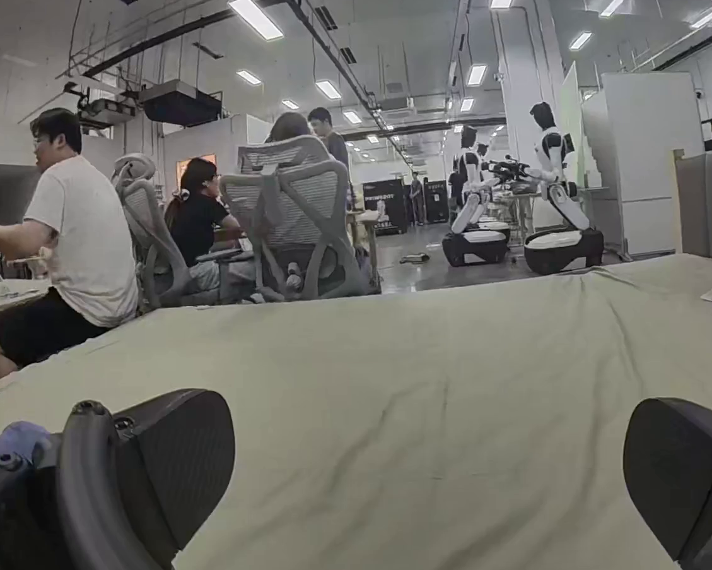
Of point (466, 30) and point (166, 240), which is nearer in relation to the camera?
point (166, 240)

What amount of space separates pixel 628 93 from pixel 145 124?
7735 millimetres

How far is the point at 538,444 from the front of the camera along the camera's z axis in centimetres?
33.8

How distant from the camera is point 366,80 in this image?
22.201 feet

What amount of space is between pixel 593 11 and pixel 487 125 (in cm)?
317.3

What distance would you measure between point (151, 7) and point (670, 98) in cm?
718.0

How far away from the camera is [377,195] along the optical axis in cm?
681.7

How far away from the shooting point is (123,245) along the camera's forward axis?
4.033 feet

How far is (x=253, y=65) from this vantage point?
6256 mm

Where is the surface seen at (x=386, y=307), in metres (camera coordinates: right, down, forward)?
(0.082, 0.062, 0.995)

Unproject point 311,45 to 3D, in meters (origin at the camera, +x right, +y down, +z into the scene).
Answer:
(-1.043, -4.432, 5.774)

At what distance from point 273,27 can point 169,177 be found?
3.973 meters

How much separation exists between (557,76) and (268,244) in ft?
18.466

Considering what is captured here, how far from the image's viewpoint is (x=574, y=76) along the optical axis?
9.256 ft

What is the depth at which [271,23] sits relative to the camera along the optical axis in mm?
3783

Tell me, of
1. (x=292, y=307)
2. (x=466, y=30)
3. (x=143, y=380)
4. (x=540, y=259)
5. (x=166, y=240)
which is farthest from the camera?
(x=466, y=30)

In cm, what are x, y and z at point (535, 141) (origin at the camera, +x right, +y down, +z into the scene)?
(158.4, -127.0, 273.5)

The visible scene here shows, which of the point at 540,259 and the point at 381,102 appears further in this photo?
the point at 381,102

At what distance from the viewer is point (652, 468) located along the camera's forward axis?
0.203 ft

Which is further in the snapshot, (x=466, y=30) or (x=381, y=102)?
(x=381, y=102)

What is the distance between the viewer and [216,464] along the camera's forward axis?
3.75 inches

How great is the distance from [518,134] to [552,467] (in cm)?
577.0

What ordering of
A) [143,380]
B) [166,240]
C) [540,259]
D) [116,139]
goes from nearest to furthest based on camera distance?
[143,380] < [166,240] < [540,259] < [116,139]
